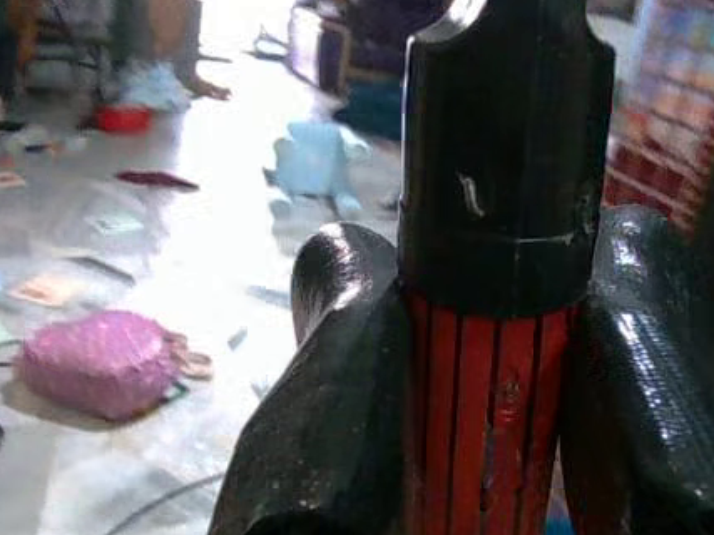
Question: Tell me the distance between the camera and pixel column 467, row 131.
A: 4.9 inches
B: 0.8 inches
C: 1.4 inches
D: 2.6 inches
Answer: D

Question: Does pixel column 136, row 400 appear closer to the camera than pixel column 440, row 415 in this picture?
A: No
B: Yes
Answer: A

Question: Does pixel column 442, row 343 lie beyond 6 inches of the camera?
A: Yes
B: No
Answer: B

Question: Please tell me the depth of pixel column 119, row 487 as seen from the camera.
A: 49.9 inches
B: 24.0 inches
Answer: A

Question: Please tell me whether pixel column 206, row 402 or pixel column 514, row 253 is farther from the camera.
A: pixel column 514, row 253
B: pixel column 206, row 402
Answer: B

Question: Distance, pixel column 514, row 253 to pixel column 119, row 487?
A: 106.1 inches
B: 52.4 inches
Answer: B

